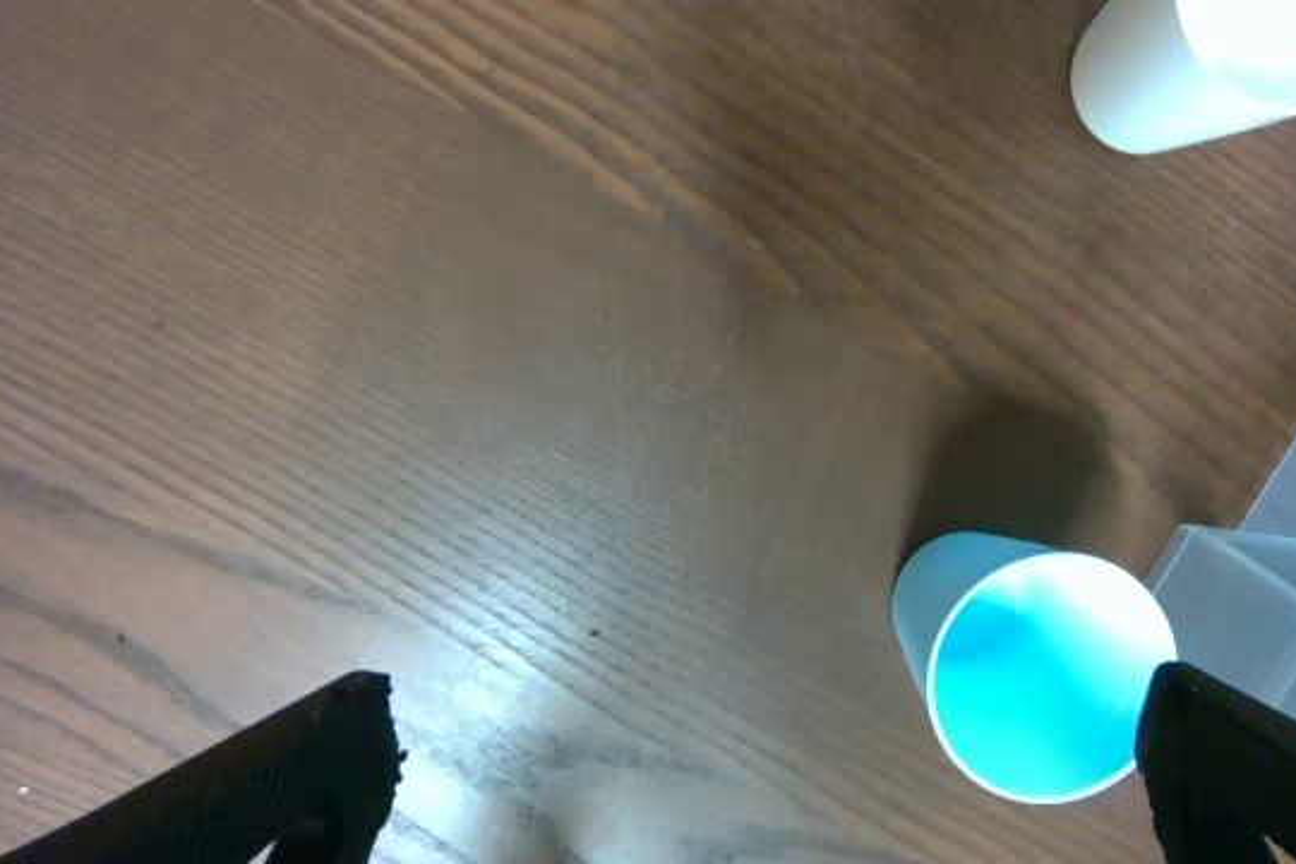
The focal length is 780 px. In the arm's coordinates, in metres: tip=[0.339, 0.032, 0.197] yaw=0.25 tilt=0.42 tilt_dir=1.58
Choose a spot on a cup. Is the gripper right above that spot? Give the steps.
Cup: at (1196, 70)
Going straight down, the gripper lands at: (691, 493)
Error right in the picture ≈ 0.141 m
Error up in the picture ≈ 0.133 m
Picture right, in the arm's axes = (cos(yaw), sin(yaw)) = (cos(0.25), sin(0.25)) = (0.969, 0.247)
Picture up, in the arm's axes = (-sin(yaw), cos(yaw)) = (-0.247, 0.969)
Move = error right * picture right + error up * picture up = 0.141 * (0.969, 0.247) + 0.133 * (-0.247, 0.969) = (0.104, 0.164) m
New position = tip + move = (0.339, 0.032) + (0.104, 0.164) = (0.443, 0.196) m
Length of the move = sqrt(0.104^2 + 0.164^2) = 0.194 m
Lined up (within 0.02 m)? 0.194 >= 0.02, so no
